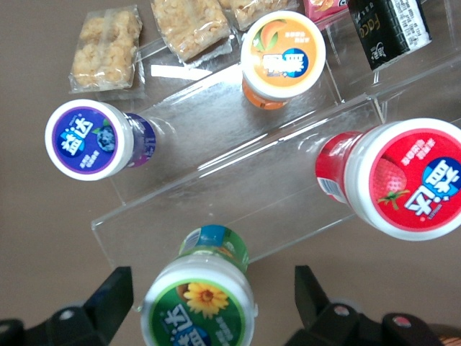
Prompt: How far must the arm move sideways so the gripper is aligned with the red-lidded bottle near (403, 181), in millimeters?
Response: Right: 84 mm

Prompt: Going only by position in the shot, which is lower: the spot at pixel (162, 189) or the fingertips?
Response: The fingertips

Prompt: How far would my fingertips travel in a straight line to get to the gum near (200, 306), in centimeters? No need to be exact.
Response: Approx. 3 cm

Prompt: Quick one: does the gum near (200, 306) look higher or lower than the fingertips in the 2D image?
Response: Lower

